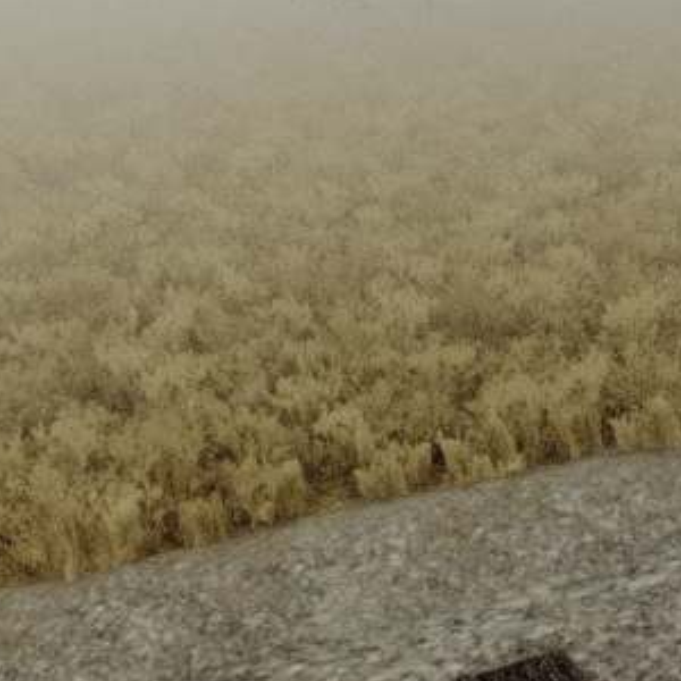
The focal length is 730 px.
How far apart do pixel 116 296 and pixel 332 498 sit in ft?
12.5

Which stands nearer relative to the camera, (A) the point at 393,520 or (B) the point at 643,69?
(A) the point at 393,520

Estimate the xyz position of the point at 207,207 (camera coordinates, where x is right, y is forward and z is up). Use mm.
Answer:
(-1599, 9852, 1579)

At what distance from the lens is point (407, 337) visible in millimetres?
6660

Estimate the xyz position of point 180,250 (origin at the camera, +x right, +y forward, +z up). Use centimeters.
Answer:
(-174, 876, 93)

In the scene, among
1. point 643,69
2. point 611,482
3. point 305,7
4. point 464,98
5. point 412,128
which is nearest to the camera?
point 611,482

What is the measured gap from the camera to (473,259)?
7.76 metres

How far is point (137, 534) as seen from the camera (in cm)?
422

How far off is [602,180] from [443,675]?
28.0 ft

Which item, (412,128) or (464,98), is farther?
(464,98)

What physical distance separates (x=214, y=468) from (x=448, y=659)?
2.84m

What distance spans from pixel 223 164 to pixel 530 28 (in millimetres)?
18970

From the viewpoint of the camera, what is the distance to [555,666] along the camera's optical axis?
2.78m

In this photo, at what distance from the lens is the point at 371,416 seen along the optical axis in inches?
217

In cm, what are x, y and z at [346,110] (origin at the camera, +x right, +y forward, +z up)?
(22, 1517, 434)

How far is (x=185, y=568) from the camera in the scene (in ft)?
12.7

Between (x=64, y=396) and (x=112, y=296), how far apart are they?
4.91ft

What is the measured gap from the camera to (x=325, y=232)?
29.8ft

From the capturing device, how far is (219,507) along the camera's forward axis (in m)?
4.53

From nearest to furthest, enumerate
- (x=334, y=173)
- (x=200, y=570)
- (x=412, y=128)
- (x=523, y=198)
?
(x=200, y=570), (x=523, y=198), (x=334, y=173), (x=412, y=128)

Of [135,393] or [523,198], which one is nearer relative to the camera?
[135,393]

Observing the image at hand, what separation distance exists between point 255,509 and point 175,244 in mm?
4707

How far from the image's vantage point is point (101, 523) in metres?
4.21
